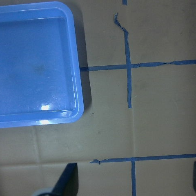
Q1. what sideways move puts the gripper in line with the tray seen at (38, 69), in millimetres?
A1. left 209 mm

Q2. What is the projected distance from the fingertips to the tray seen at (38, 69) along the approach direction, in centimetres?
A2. around 29.9 cm

